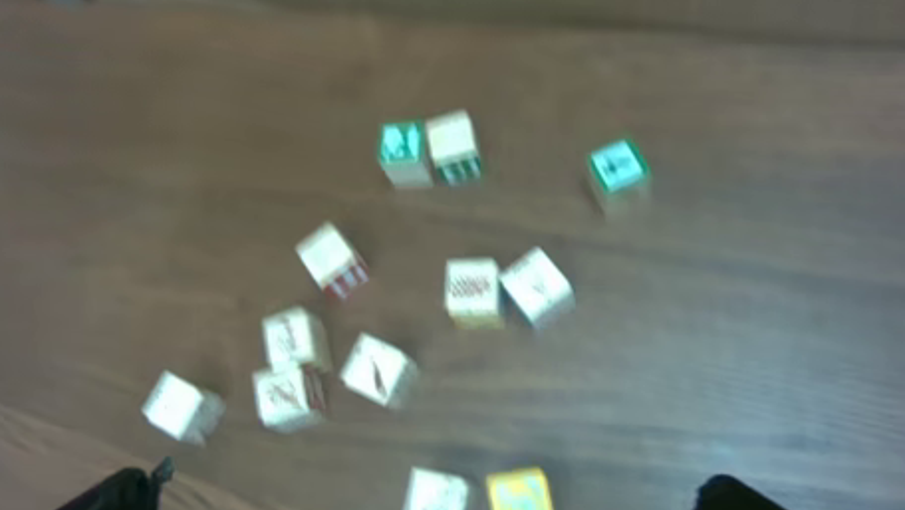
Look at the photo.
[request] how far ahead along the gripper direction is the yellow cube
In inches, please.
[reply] 7.3 inches
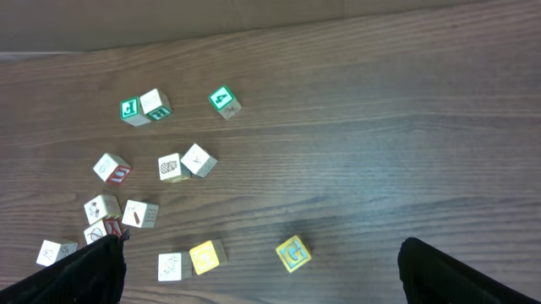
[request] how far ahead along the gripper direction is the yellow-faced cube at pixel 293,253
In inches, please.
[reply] 6.0 inches
